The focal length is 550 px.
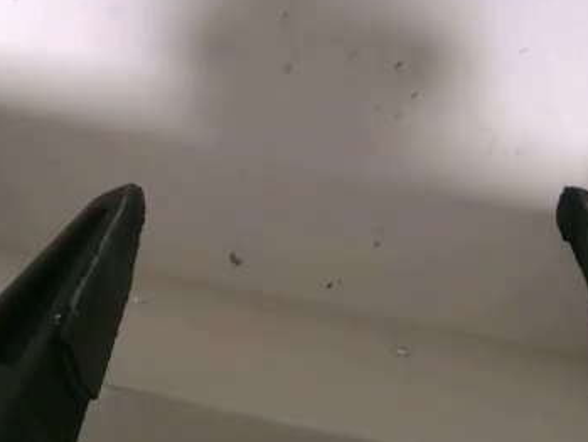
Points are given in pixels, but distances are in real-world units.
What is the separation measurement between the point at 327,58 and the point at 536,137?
10.4 centimetres

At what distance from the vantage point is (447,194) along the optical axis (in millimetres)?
255

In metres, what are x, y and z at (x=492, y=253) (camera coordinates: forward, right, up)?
(0.254, 0.093, -0.015)

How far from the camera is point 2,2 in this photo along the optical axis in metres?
0.262

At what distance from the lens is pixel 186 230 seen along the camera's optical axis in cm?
26.4

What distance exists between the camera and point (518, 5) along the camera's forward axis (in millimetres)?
252

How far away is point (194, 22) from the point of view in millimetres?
261

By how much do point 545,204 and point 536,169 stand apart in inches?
0.67

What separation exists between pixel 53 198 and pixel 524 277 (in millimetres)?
226

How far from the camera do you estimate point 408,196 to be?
25.7 cm

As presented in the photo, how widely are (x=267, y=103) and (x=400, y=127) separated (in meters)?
0.063

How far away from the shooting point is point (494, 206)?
0.254 m

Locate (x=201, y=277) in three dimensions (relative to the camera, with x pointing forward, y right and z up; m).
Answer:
(0.264, -0.044, -0.027)

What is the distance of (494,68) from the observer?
0.831 feet

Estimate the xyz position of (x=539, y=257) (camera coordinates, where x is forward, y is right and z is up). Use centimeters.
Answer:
(25.1, 11.4, -1.7)

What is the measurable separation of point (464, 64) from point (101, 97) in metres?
0.171

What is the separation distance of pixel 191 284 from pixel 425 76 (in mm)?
147

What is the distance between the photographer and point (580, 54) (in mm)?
251
